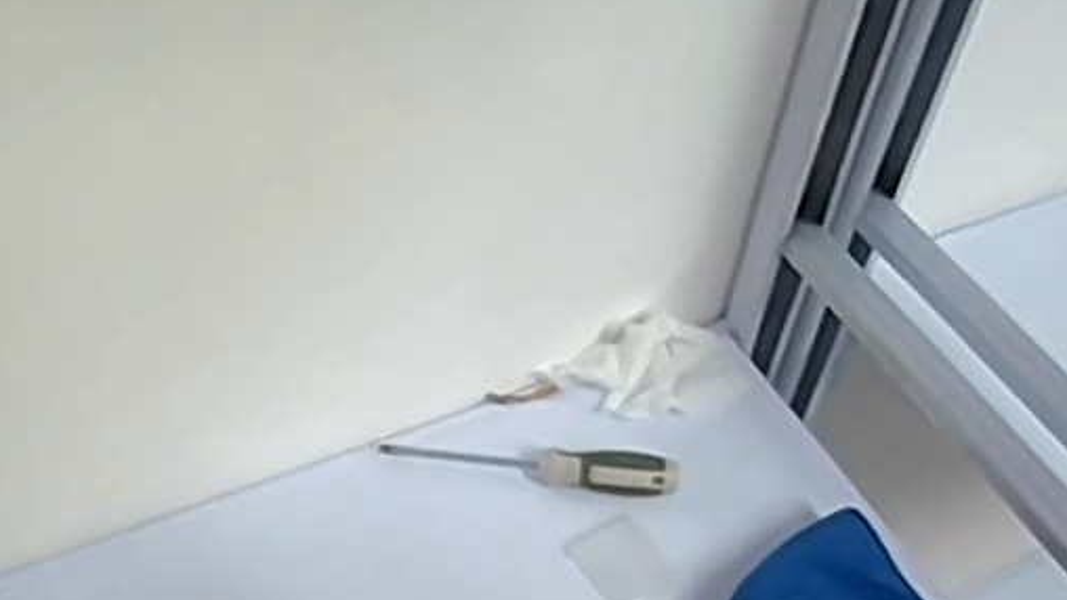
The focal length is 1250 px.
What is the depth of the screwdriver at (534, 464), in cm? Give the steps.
Edge pixels: (382, 454), (678, 464)
Physical size parallel to the image plane: about 18.7 cm
Size in pixels = sqrt((678 - 382)^2 + (464 - 454)^2) = 296 px
Distance from the camera = focal length * physical size / size in pixels = 1250 * 18.7 / 296 = 79.0 cm
